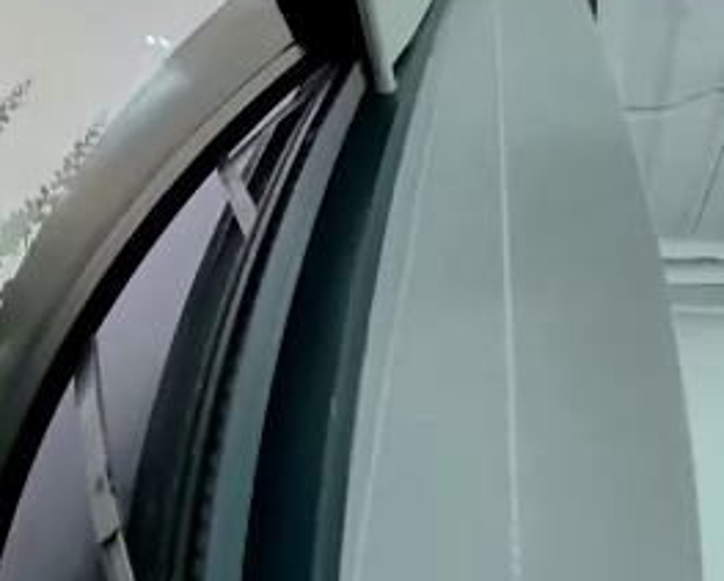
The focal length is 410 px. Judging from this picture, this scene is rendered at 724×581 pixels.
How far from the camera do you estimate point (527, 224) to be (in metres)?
0.334

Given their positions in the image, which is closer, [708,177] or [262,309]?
[262,309]

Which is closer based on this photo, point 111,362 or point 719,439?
point 111,362

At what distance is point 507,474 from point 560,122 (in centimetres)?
35.4

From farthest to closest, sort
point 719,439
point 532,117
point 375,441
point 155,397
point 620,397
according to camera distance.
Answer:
point 719,439 → point 532,117 → point 155,397 → point 375,441 → point 620,397

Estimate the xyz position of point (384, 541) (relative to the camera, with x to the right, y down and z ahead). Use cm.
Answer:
(0.7, 15.3, 22.9)

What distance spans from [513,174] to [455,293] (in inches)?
5.42

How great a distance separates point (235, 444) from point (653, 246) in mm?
318

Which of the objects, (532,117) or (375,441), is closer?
(375,441)

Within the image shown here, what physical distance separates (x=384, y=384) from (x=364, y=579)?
5.36 inches

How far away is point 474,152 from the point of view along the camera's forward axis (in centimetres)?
41.5

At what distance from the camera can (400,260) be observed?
36.2 cm

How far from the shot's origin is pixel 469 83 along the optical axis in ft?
1.644

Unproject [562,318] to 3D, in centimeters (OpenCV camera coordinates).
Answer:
(13.6, 1.3, 26.9)

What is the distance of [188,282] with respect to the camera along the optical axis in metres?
0.404

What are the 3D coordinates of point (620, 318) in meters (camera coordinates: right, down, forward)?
(0.172, 0.009, 0.251)

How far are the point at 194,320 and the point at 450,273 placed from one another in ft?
0.683

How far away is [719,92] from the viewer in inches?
46.38

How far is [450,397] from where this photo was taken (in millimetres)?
269

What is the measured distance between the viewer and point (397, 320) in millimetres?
325

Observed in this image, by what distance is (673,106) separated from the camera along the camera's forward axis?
4.247ft

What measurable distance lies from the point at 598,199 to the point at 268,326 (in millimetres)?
273

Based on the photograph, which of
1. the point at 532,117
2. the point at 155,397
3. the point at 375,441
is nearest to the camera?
the point at 375,441
